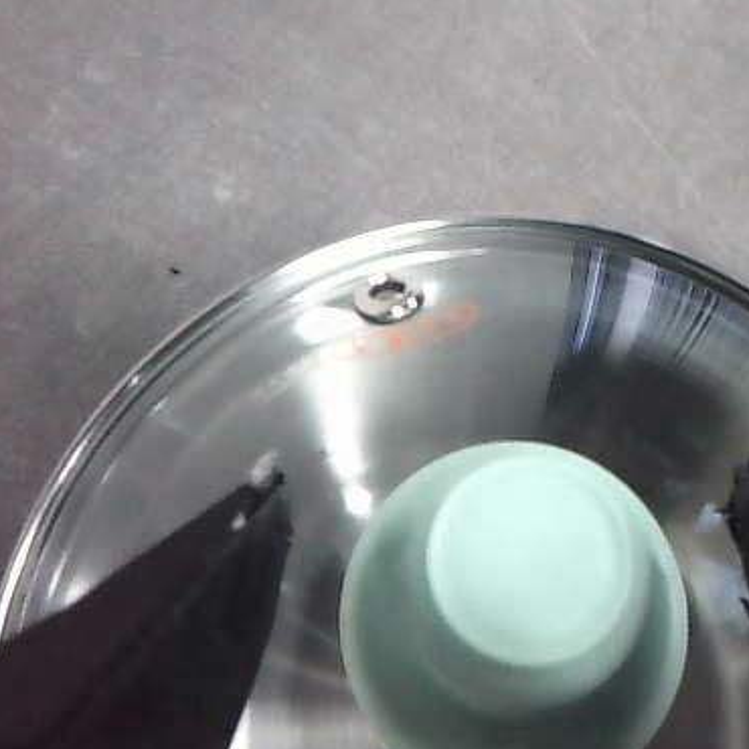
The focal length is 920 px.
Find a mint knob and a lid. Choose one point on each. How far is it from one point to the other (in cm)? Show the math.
Mint knob: at (515, 602), depth ~ 10.9 cm
Lid: at (458, 395), depth ~ 18.5 cm
Gap across the image ~ 1.8 cm
Depth gap = 18.5 - 10.9 = 7.6 cm
Straight-line distance = sqrt(gap across the image**2 + depth gap**2) = sqrt(1.8**2 + 7.6**2) = 7.8 cm
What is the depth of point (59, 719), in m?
0.072
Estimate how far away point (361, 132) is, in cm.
38.2
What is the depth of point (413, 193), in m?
0.368
